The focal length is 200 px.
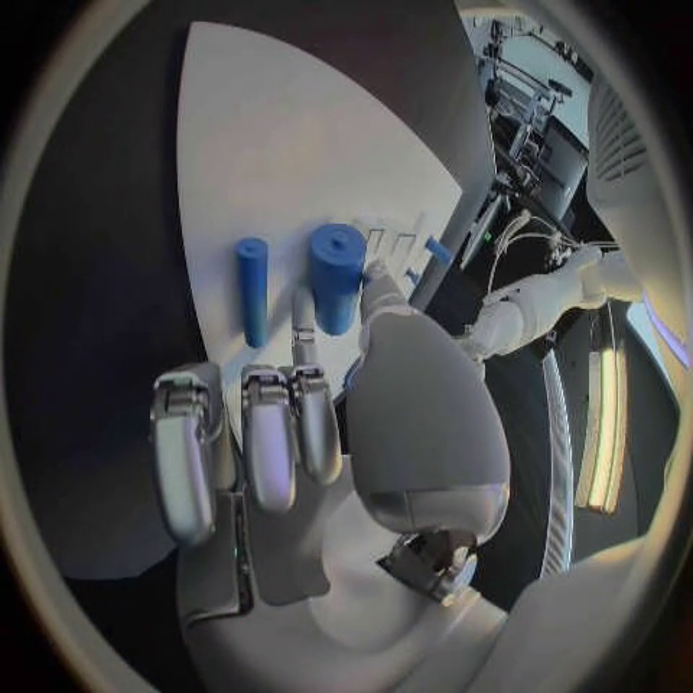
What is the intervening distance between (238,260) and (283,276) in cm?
4.0

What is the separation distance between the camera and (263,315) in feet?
0.31

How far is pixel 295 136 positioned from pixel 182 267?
0.07 metres

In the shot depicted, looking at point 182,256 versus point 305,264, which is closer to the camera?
point 182,256

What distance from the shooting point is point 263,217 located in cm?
8.0

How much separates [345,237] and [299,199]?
0.109ft

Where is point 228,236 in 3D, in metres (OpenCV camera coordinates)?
(-0.050, -0.039, 0.072)

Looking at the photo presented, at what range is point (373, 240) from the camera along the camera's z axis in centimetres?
13.7

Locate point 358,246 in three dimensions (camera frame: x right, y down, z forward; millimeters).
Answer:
(10, -47, 110)

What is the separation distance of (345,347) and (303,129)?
0.22m

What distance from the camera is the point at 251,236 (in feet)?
0.27

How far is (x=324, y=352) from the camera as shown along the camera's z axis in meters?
0.23

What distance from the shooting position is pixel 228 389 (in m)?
0.13

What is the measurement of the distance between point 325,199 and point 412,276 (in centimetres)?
18.7

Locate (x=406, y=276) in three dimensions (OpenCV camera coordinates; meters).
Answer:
(0.096, -0.081, 0.269)

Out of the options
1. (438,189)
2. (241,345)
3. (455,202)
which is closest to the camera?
(241,345)

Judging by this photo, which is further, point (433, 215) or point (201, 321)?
point (433, 215)

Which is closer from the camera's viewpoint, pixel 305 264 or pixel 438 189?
pixel 305 264

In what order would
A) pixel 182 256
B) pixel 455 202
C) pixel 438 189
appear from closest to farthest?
pixel 182 256, pixel 438 189, pixel 455 202

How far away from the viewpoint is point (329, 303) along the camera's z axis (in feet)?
0.41

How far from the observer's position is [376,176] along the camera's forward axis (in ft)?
0.38

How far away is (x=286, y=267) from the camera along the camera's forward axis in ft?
0.36
